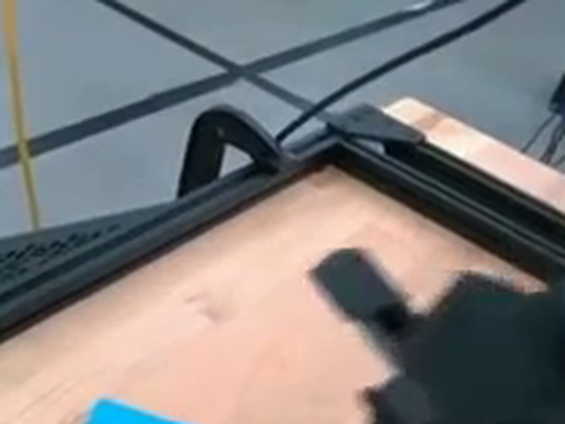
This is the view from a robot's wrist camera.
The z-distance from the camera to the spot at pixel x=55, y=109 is 245 centimeters.
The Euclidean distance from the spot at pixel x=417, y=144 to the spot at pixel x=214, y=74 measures 222 centimeters.
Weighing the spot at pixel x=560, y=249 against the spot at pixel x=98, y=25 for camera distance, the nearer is the spot at pixel x=560, y=249.
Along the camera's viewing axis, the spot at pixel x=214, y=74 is 287 centimeters out.
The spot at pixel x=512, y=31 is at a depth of 379 centimeters.
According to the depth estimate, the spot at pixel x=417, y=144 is 71 centimeters from the camera.
